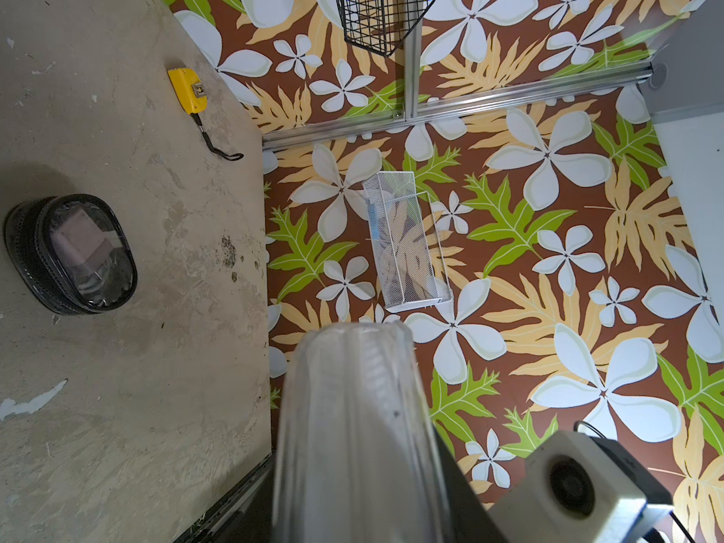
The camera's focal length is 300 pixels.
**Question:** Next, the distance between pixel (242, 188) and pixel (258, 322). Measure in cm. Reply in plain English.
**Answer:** The vector from pixel (242, 188) to pixel (258, 322) has a length of 26.7 centimeters.

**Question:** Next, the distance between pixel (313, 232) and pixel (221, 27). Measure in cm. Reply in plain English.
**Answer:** The vector from pixel (313, 232) to pixel (221, 27) has a length of 41.8 centimeters.

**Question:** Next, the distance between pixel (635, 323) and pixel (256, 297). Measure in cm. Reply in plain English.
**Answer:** The vector from pixel (635, 323) to pixel (256, 297) has a length of 79.5 centimeters.

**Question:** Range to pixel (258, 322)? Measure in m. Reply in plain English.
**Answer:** Measured from the camera, pixel (258, 322) is 0.644 meters away.

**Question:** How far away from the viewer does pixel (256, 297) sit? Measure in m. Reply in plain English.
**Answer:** From the lens, pixel (256, 297) is about 0.649 meters away.

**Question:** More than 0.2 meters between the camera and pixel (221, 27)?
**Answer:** Yep

